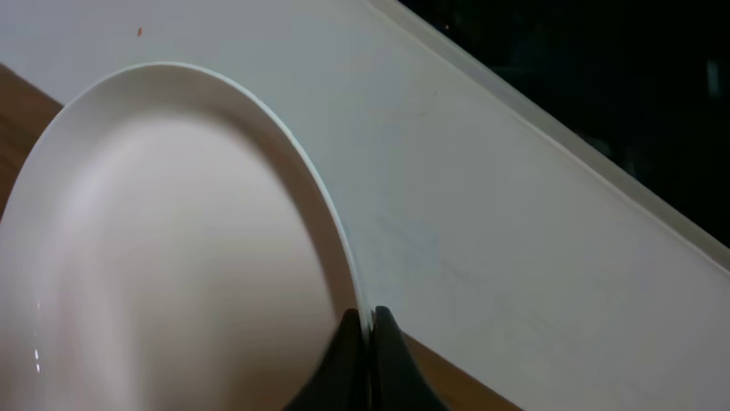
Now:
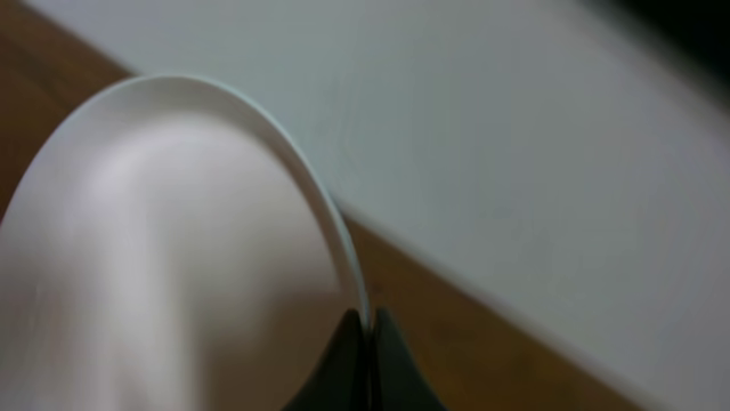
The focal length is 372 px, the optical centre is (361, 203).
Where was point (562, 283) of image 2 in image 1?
[516, 361]
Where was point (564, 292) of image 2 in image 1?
[518, 370]
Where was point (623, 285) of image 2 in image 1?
[570, 363]
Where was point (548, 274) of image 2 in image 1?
[502, 353]
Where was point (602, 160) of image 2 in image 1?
[541, 249]
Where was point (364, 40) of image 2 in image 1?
[335, 141]
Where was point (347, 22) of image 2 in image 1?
[321, 126]
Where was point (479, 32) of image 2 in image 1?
[433, 141]
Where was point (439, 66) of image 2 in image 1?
[400, 166]
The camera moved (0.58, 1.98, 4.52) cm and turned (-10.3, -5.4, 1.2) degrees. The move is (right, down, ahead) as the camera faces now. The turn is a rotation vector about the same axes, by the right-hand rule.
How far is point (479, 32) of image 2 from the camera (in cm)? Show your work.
Same point in image 1: (433, 141)
Lens distortion: small
Corrected for the turn = (433, 141) rotated by (10.3, 5.4, -1.2) degrees = (473, 65)
Parallax in y = 65 - 32 = 33 px
Pixels from centre = 65 - 203 = -138 px
Depth = (focal length × move down - pixels from centre × move ahead) / parallax = (372 × 1.98 - (-138) × 4.52) / 33 = (736.56 - (-623.76)) / 33 = 1360.32 / 33 = 41.2 cm
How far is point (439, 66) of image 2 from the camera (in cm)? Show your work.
Same point in image 1: (400, 166)
Lens distortion: small
Corrected for the turn = (400, 166) rotated by (10.3, 5.4, -1.2) degrees = (436, 94)
Parallax in y = 94 - 66 = 28 px
Pixels from centre = 94 - 203 = -109 px
Depth = (focal length × move down - pixels from centre × move ahead) / parallax = (372 × 1.98 - (-109) × 4.52) / 28 = (736.56 - (-492.68)) / 28 = 1229.24 / 28 = 43.9 cm
